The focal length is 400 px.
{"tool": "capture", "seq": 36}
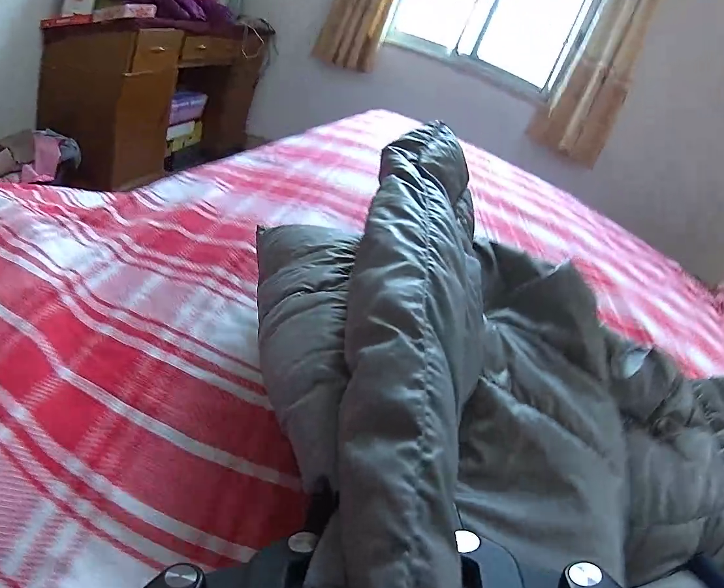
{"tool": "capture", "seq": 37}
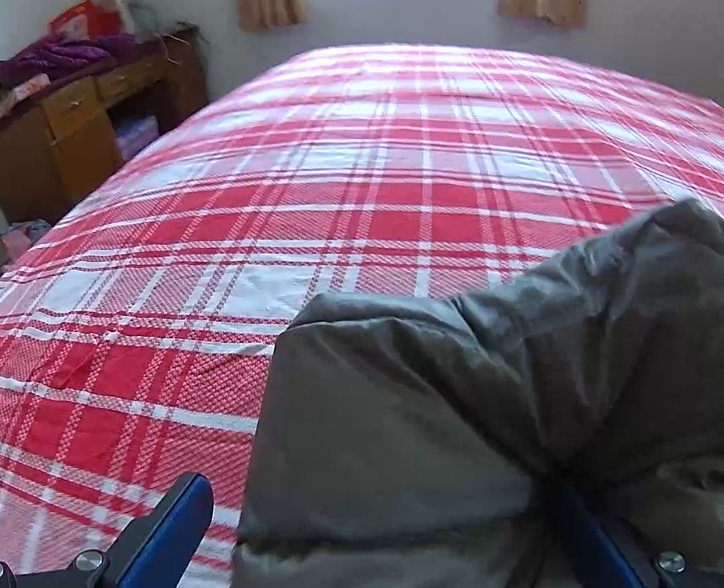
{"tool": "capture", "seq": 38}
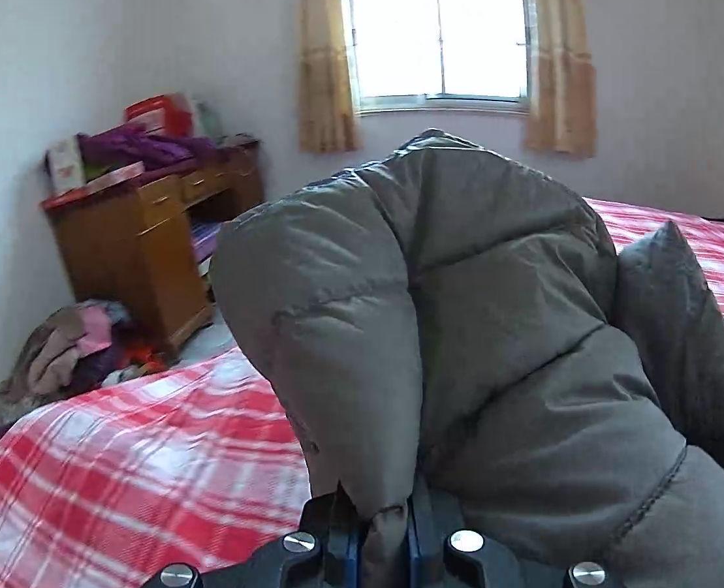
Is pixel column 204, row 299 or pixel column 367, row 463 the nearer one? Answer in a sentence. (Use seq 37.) I'd say pixel column 367, row 463.
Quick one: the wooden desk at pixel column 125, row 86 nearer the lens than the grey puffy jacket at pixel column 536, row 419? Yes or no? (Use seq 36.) no
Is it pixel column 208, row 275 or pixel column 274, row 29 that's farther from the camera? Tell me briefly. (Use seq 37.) pixel column 274, row 29
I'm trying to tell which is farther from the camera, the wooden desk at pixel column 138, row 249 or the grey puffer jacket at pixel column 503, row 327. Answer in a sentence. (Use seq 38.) The more distant is the wooden desk.
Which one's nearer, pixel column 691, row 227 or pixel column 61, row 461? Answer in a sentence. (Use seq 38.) That would be pixel column 61, row 461.
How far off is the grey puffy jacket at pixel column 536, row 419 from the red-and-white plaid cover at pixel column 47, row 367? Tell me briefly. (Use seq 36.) Straight line: 255 mm.
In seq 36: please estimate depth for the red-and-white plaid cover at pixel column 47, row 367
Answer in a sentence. That's 169 mm.
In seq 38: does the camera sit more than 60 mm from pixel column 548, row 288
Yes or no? yes
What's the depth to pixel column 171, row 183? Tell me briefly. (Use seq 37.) 365 mm or so.
